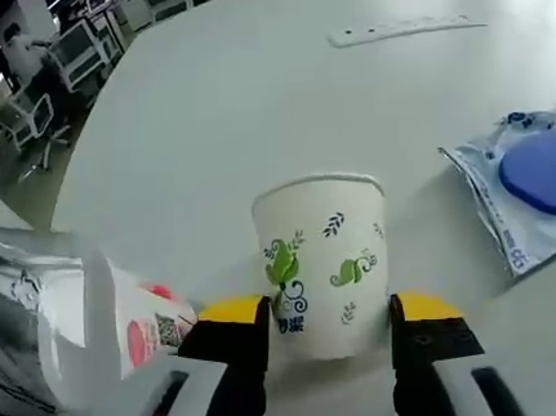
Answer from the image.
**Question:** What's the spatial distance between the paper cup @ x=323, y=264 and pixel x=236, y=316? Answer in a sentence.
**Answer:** In the real scene, the paper cup @ x=323, y=264 and pixel x=236, y=316 are separated by 4.0 centimetres, point to point.

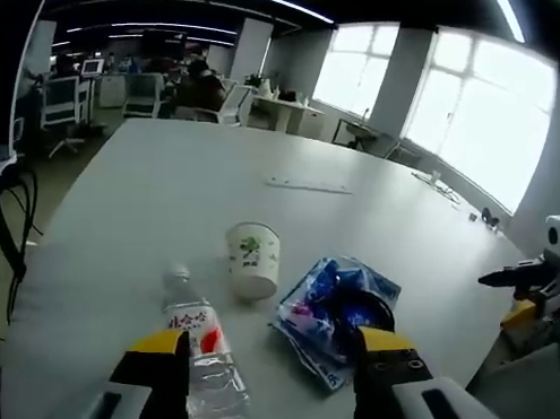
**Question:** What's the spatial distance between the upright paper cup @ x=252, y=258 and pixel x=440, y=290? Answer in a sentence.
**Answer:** In the real scene, the upright paper cup @ x=252, y=258 and pixel x=440, y=290 are separated by 40.4 centimetres, point to point.

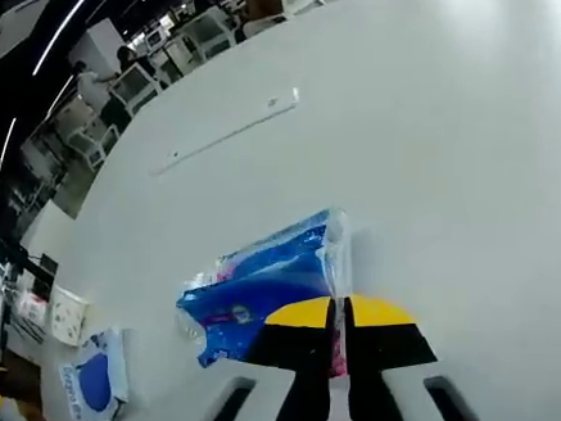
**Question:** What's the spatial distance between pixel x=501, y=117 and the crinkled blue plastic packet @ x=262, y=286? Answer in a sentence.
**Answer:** In the real scene, pixel x=501, y=117 and the crinkled blue plastic packet @ x=262, y=286 are separated by 25.9 centimetres, point to point.

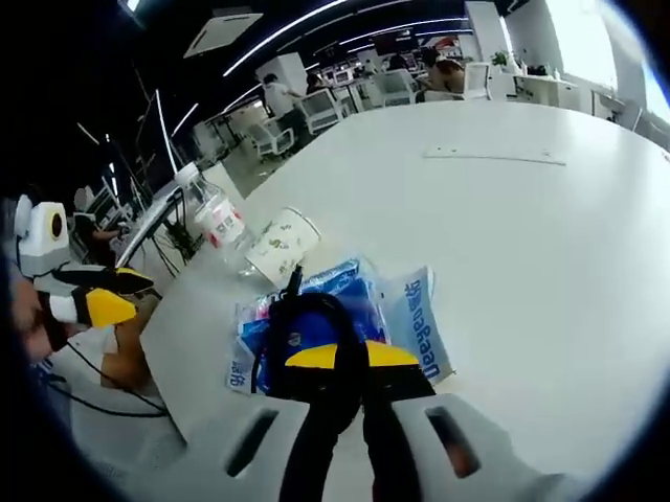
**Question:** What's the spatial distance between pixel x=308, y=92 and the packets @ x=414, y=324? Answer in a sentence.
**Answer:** In the real scene, pixel x=308, y=92 and the packets @ x=414, y=324 are separated by 321.1 centimetres, point to point.

